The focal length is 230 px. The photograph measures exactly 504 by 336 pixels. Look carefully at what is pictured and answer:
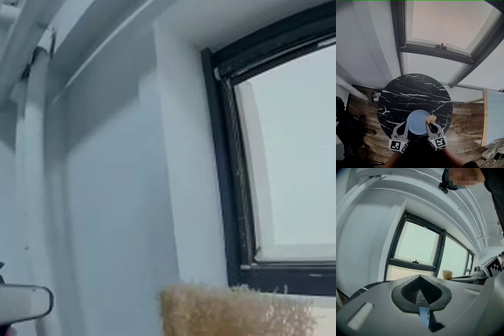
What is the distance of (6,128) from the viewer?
4.308 ft

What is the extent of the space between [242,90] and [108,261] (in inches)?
34.12

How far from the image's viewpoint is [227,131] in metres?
0.876

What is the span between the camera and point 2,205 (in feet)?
3.788

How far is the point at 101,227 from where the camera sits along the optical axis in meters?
0.910

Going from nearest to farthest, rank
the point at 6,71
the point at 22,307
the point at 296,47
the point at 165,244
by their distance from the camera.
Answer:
1. the point at 22,307
2. the point at 165,244
3. the point at 296,47
4. the point at 6,71

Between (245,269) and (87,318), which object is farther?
(87,318)

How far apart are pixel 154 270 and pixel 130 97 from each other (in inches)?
23.51

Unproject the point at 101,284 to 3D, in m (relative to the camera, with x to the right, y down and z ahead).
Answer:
(-0.297, 0.481, 0.886)

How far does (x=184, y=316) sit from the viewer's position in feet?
0.289

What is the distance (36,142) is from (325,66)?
1174 mm

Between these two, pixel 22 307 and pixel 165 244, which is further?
pixel 165 244

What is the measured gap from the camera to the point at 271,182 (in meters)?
0.807

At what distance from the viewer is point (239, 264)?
0.745 meters

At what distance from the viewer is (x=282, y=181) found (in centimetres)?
78.1

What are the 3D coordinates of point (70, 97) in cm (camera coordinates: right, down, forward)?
(-52.5, -39.5, 125.8)

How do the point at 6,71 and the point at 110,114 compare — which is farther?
the point at 6,71

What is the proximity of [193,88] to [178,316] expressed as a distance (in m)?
0.859

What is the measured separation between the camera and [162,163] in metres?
0.667

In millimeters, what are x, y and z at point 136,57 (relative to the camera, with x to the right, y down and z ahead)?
(-111, -390, 827)

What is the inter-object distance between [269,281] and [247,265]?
9.4 cm

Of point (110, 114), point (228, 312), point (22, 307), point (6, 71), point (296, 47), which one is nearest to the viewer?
point (228, 312)

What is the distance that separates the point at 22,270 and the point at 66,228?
307mm
